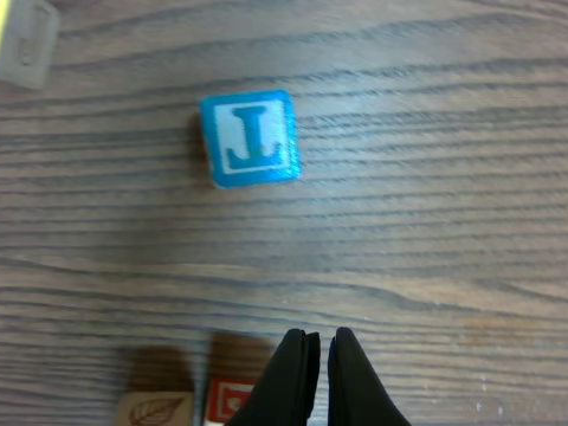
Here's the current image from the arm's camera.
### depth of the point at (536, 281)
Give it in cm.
17.8 cm

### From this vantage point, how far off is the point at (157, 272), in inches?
6.3 in

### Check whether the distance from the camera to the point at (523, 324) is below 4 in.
nope

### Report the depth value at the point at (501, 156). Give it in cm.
16.8 cm

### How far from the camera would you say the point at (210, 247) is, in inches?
6.3 in

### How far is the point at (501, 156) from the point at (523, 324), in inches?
3.3 in

